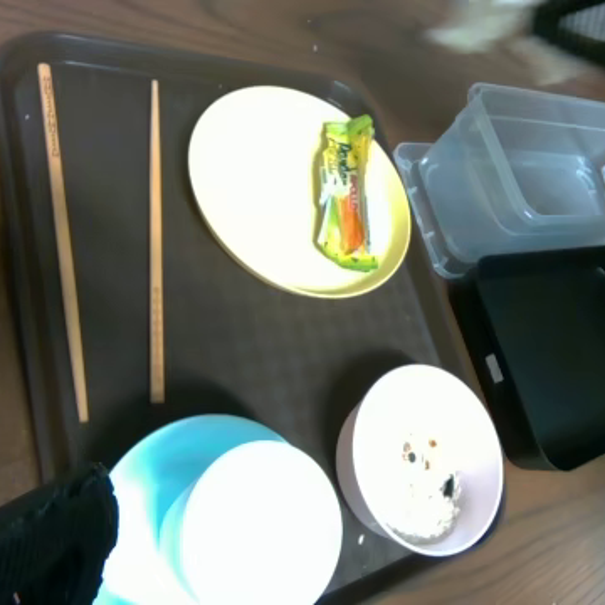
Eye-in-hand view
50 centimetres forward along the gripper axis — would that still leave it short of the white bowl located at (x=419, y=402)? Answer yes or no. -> no
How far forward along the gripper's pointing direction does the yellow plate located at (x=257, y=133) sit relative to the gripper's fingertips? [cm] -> 37.7 centimetres
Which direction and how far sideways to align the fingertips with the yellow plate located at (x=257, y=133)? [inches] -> left: 3.4 inches
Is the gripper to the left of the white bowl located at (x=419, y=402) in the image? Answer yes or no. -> yes
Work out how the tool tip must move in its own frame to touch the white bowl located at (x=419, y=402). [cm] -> right: 4.0 centimetres, then down: 17.4 centimetres, then forward: 26.4 centimetres
